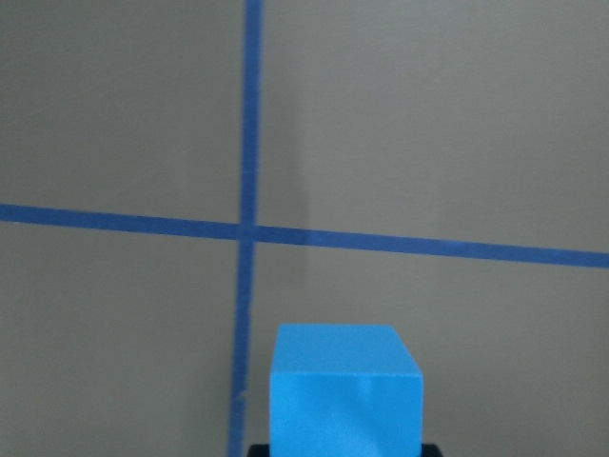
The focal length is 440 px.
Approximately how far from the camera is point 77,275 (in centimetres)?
26.4

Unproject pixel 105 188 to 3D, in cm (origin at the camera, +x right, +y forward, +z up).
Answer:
(-11.7, 25.7, 2.2)

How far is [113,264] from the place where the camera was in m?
0.264

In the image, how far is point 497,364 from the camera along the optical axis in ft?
0.959

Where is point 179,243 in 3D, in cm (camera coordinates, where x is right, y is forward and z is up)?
(-7.6, 26.5, -1.0)

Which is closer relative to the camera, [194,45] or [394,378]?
[394,378]

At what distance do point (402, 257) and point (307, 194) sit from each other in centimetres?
7.2

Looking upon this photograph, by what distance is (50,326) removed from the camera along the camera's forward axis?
10.52 inches

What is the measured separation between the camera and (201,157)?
0.849 feet

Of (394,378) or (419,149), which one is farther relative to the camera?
(419,149)

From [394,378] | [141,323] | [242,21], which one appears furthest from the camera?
[141,323]

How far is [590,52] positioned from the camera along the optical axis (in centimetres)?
26.6

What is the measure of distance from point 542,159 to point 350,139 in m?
0.122

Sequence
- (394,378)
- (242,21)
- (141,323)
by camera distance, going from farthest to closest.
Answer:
(141,323)
(242,21)
(394,378)

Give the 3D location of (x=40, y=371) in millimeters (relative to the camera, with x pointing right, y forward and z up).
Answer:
(-164, 271, -90)

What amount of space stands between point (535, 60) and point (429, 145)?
81 mm

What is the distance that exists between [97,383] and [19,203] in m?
0.119

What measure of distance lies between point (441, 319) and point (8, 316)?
26.9 centimetres

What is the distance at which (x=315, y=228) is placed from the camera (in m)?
0.270

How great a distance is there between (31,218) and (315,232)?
16.7cm

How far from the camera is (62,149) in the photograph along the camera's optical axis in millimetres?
252

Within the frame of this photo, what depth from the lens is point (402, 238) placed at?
0.903 feet
